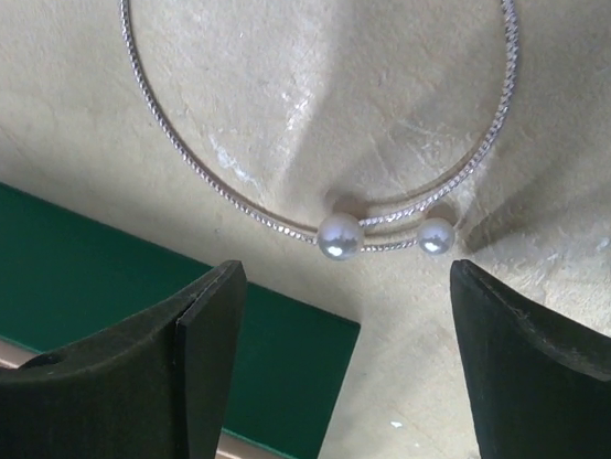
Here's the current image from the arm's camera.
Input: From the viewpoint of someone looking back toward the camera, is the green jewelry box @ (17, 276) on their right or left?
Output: right
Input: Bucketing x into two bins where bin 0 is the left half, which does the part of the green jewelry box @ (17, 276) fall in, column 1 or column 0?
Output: column 0
